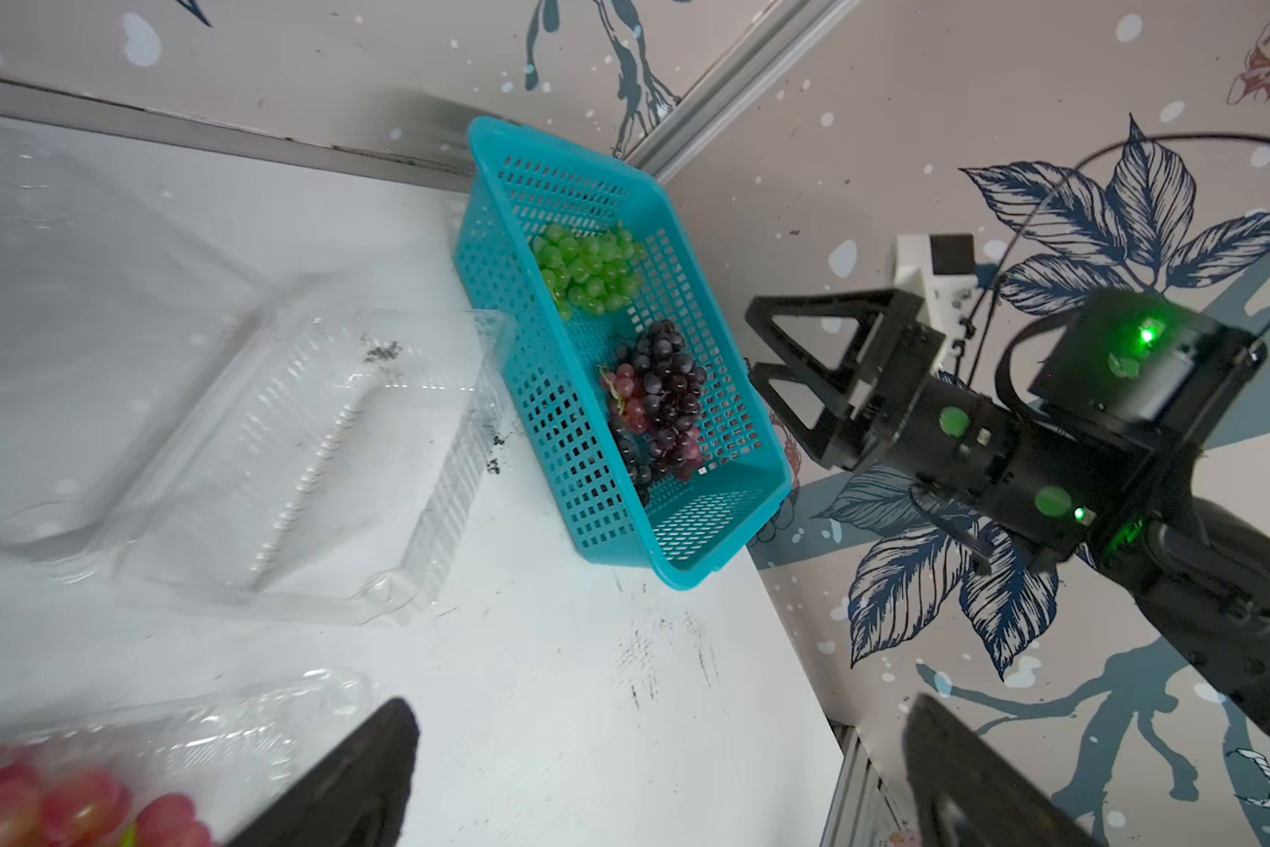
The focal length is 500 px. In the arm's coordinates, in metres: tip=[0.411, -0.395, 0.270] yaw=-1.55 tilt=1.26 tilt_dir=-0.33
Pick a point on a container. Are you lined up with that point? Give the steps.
Container: at (301, 502)
Going straight down, the gripper lands at: (261, 787)
Error right in the picture ≈ -0.033 m (as if seen from straight overhead; perspective puts the point's pixel right of the landing spot)
Error up in the picture ≈ 0.126 m
Picture right, in the arm's axes = (cos(yaw), sin(yaw)) = (cos(-1.55), sin(-1.55)) = (0.021, -1.000)
Picture up, in the arm's axes = (-sin(yaw), cos(yaw)) = (1.000, 0.021)
Move = error right × picture right + error up × picture up = -0.033 × (0.021, -1.000) + 0.126 × (1.000, 0.021) = (0.125, 0.036) m
Target = tip + move = (0.411, -0.395) + (0.125, 0.036) = (0.536, -0.359) m
Length of the move = √(0.125² + 0.036²) = 0.130 m
Lined up (within 0.02 m)? 0.130 ≥ 0.02, so no
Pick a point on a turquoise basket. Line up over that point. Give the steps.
Turquoise basket: at (543, 180)
Going straight down, the gripper lands at: (261, 787)
Error right in the picture ≈ 0.022 m
Error up in the picture ≈ 0.411 m
Picture right, in the arm's axes = (cos(yaw), sin(yaw)) = (cos(-1.55), sin(-1.55)) = (0.021, -1.000)
Picture up, in the arm's axes = (-sin(yaw), cos(yaw)) = (1.000, 0.021)
Move = error right × picture right + error up × picture up = 0.022 × (0.021, -1.000) + 0.411 × (1.000, 0.021) = (0.411, -0.013) m
Target = tip + move = (0.411, -0.395) + (0.411, -0.013) = (0.822, -0.408) m
Length of the move = √(0.411² + (-0.013)²) = 0.411 m
Lined up already (within 0.02 m)? 0.411 ≥ 0.02, so no
